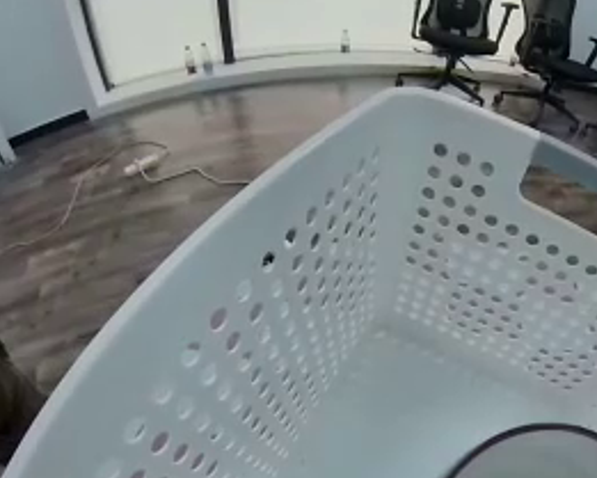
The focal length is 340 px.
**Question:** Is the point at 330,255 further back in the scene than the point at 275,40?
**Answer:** No

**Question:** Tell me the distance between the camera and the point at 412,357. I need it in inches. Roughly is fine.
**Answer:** Approx. 12 inches

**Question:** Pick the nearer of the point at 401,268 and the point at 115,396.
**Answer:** The point at 115,396

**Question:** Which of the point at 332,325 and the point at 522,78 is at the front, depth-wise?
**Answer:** The point at 332,325

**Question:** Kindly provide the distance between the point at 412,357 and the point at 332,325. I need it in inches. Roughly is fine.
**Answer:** Approx. 4 inches

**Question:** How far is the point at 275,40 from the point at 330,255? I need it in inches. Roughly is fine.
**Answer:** Approx. 118 inches

